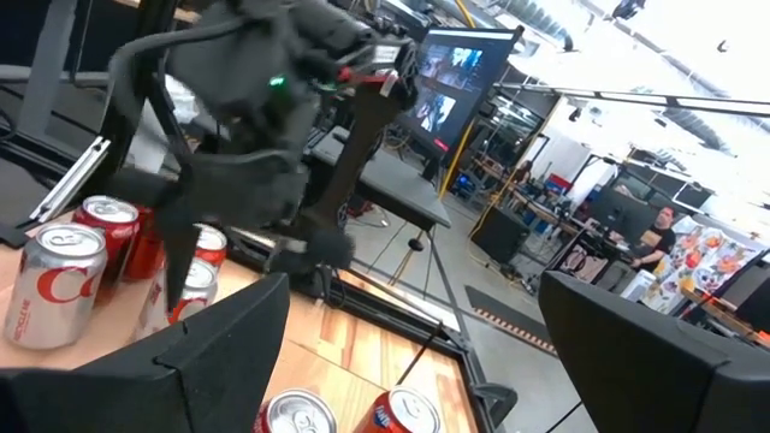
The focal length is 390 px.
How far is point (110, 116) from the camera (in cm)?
61.4
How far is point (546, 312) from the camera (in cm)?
10.3
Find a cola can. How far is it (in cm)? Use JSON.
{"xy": [402, 413], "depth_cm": 34.1}
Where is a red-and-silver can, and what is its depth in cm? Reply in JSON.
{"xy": [63, 265], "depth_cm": 35.8}
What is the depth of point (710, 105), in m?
3.451
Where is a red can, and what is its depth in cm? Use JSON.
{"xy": [212, 241], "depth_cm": 49.7}
